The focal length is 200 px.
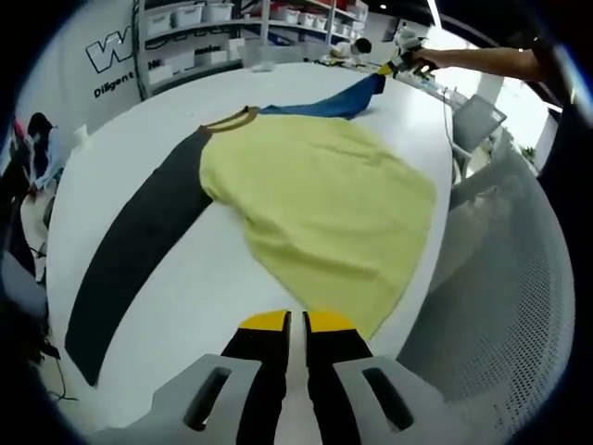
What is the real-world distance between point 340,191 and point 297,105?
0.326m

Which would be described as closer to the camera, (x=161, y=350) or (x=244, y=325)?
(x=244, y=325)

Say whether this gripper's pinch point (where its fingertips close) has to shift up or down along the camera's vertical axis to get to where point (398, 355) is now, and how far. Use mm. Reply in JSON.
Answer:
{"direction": "down", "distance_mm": 74}

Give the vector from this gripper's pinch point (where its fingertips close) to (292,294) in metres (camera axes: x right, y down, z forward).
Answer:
(-0.005, 0.013, 0.041)

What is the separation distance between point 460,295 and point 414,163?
0.267 meters

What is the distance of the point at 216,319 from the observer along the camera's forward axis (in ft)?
0.473

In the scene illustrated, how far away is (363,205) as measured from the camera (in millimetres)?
240

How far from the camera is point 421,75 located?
7.797 feet

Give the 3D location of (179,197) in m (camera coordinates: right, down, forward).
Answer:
(-0.157, -0.031, 0.219)

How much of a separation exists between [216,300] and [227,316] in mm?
18

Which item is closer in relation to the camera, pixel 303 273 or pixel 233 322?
pixel 233 322

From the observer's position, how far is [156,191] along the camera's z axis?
0.224 m

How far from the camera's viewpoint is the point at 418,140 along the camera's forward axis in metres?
0.410

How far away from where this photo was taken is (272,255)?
185 millimetres

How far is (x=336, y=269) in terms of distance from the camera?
0.599 ft

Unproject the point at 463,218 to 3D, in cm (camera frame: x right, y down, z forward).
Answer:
(27.2, -0.6, 24.5)

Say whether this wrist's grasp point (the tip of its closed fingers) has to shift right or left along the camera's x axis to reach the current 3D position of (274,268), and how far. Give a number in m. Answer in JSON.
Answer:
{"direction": "left", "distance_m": 0.021}

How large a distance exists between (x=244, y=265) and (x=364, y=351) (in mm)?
139

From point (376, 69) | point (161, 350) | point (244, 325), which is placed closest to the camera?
point (244, 325)

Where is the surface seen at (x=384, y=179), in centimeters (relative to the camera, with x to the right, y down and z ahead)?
(13.1, -6.6, 28.0)

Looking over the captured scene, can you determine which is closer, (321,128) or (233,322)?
(233,322)

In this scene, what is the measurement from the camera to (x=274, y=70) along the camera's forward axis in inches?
32.74

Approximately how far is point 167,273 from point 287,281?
124 mm

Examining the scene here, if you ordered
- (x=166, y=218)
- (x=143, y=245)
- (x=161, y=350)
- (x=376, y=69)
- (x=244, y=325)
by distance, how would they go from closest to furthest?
(x=244, y=325) → (x=161, y=350) → (x=143, y=245) → (x=166, y=218) → (x=376, y=69)

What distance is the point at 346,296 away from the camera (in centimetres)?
16.8

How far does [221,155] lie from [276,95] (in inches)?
13.78

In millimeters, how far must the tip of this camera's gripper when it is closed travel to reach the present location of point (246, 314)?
59
